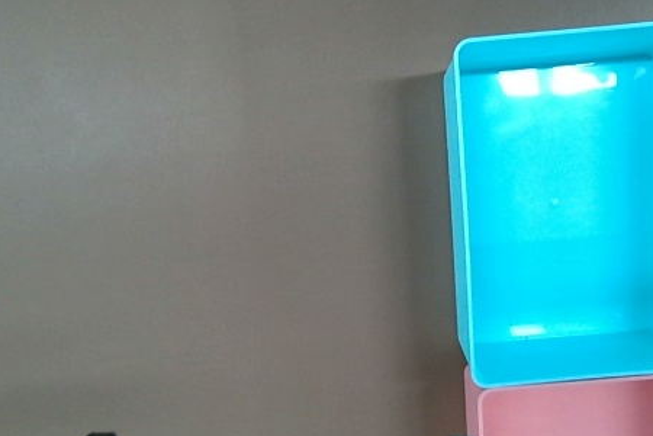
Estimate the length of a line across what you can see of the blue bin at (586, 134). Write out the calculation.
Real size ~ 32.3 cm
Opposite edges: (585, 30), (604, 377)
Size in the image = sqrt((604 - 585)**2 + (377 - 30)**2) = 348 px
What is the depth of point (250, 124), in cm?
59.9
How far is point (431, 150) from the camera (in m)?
0.598
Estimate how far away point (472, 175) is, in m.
0.603
